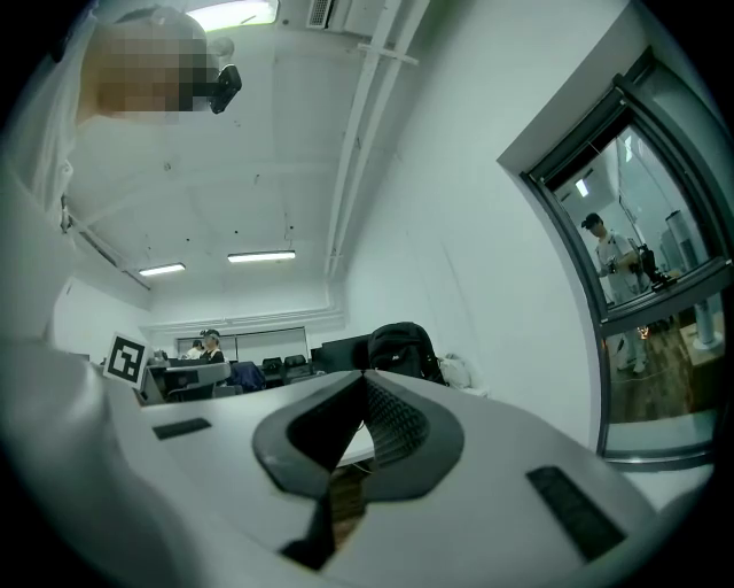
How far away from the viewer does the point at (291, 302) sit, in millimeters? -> 3735 mm.
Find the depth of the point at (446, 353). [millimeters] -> 1124 mm.
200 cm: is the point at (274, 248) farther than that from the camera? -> Yes.
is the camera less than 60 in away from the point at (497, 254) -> Yes.
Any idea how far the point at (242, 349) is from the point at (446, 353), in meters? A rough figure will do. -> 4.21 m.
